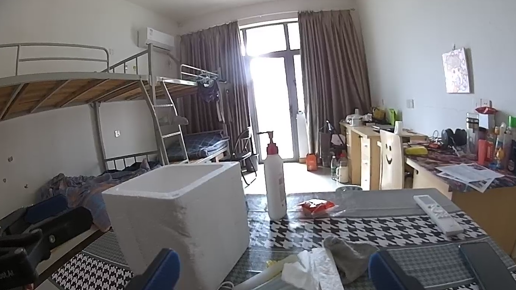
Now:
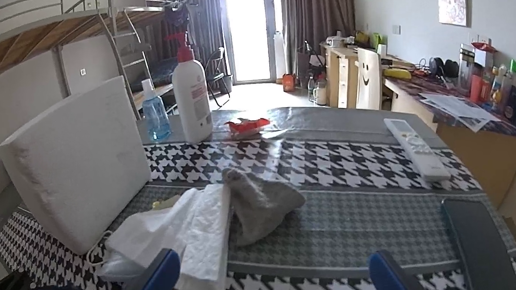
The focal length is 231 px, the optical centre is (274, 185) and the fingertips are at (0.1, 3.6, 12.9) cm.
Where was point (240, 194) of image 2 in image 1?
[338, 253]
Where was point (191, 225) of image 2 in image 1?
[317, 271]
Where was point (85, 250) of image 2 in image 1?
out of view
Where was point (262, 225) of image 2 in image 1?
[358, 269]
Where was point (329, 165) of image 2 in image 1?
[382, 233]
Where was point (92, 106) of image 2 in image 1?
[224, 184]
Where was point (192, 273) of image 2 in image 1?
out of view
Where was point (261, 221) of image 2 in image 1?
[357, 267]
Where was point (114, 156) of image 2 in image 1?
[233, 223]
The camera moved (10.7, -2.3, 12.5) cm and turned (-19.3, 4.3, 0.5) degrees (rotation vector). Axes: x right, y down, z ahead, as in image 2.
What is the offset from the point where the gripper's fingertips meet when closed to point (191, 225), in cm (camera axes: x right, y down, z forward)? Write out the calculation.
Same point in image 1: (317, 271)
Lens distortion: too large to triangulate
Depth ≈ 19.0 cm
Right of the camera ≈ -7.2 cm
Down from the camera ≈ 3.5 cm
Offset = (right, down, depth) - fingertips = (-7.2, 3.5, 19.0) - (0.1, 3.6, 12.9) = (-7.3, -0.1, 6.1) cm
Between the fingers? no
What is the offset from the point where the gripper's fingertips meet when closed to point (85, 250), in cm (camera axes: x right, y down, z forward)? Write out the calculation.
Same point in image 1: out of view, so can't triangulate
Depth ≈ 19.4 cm
Right of the camera ≈ -22.3 cm
Down from the camera ≈ 7.7 cm
Offset = (right, down, depth) - fingertips = (-22.3, 7.7, 19.4) - (0.1, 3.6, 12.9) = (-22.4, 4.1, 6.5) cm
Between the fingers? no
